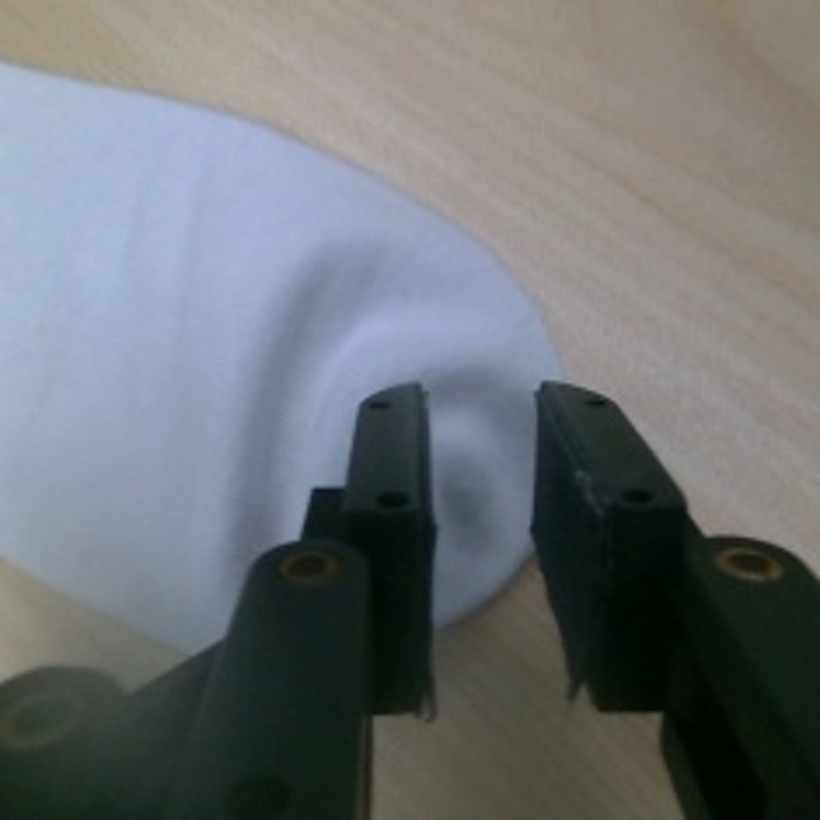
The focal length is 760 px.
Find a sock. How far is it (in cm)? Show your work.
Location: (54, 305)
Edge pixels: (24, 567), (146, 97)
Size in pixels = √((146 − 24)² + (567 − 97)²) = 486 px
True size ≈ 8.5 cm
Depth = focal length × true size / size in pixels = 760 × 8.5 / 486 = 13.3 cm
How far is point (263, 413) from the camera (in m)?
0.112
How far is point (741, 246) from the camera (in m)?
0.120
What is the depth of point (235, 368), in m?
0.123
